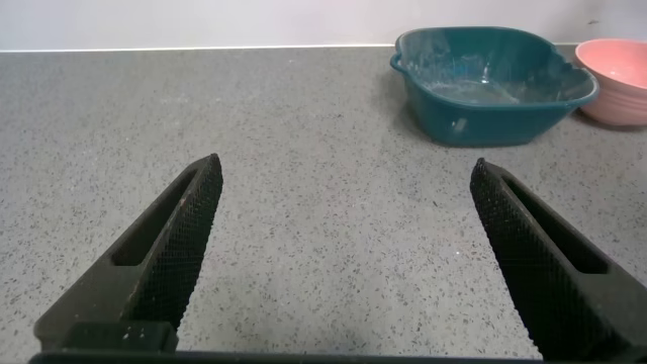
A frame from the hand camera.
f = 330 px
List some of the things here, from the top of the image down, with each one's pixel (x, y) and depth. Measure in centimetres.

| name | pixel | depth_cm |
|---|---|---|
| pink bowl | [619, 66] | 46.3 |
| teal plastic basin | [466, 86] | 49.1 |

